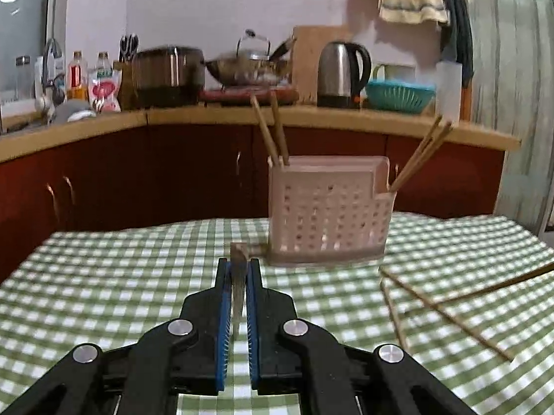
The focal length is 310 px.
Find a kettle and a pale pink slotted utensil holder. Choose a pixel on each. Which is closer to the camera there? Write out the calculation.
Kettle: at (342, 80), depth ≈ 88.3 cm
Pale pink slotted utensil holder: at (331, 205), depth ≈ 38.8 cm
Compare the depths: 38.8 < 88.3
Closer: pale pink slotted utensil holder
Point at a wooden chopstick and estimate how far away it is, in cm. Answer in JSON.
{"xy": [421, 297], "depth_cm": 32.2}
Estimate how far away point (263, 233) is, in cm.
52.7
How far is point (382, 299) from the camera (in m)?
0.337
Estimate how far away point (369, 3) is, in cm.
103.8
